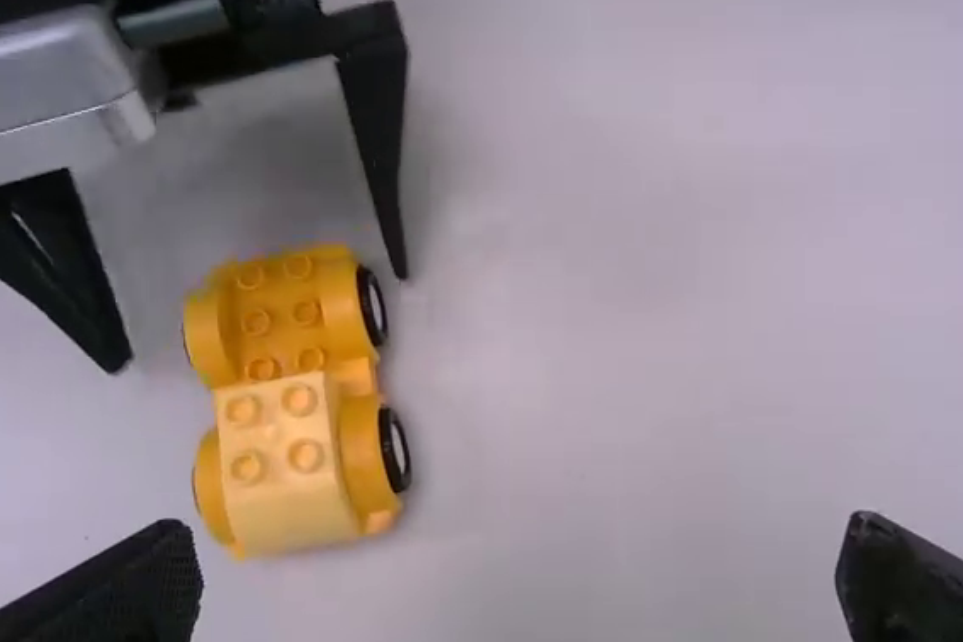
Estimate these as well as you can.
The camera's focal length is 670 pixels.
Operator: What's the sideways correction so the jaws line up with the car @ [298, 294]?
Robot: left: 6.7 cm
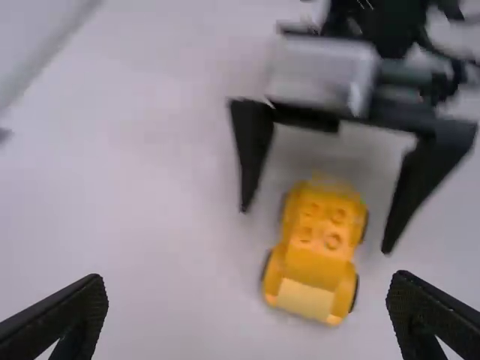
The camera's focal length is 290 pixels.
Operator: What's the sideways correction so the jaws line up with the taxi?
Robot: right: 3.9 cm
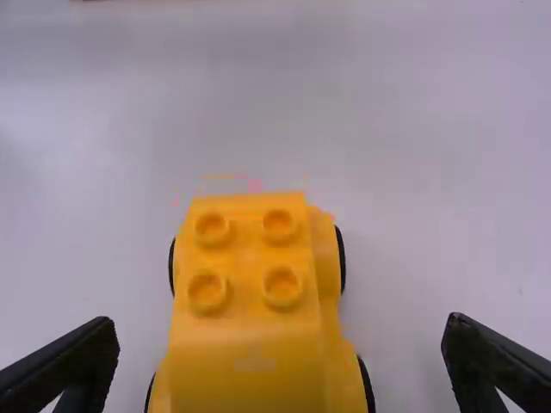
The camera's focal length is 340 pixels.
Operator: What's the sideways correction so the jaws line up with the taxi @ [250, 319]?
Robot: left: 0.6 cm
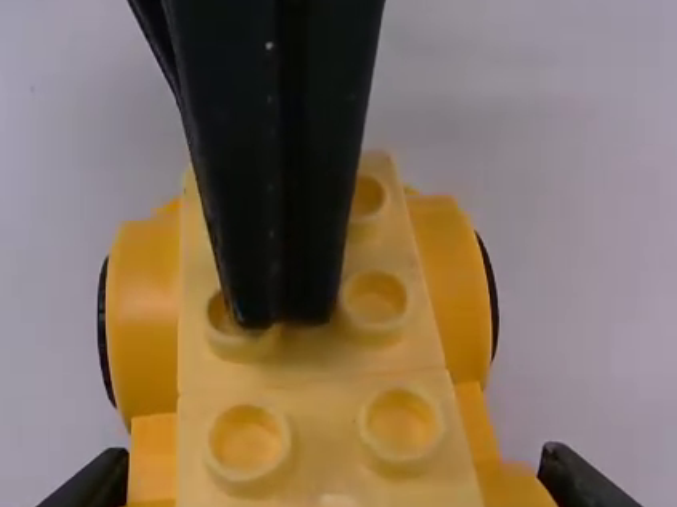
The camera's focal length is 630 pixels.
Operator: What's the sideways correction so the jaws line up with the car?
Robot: left: 2.6 cm
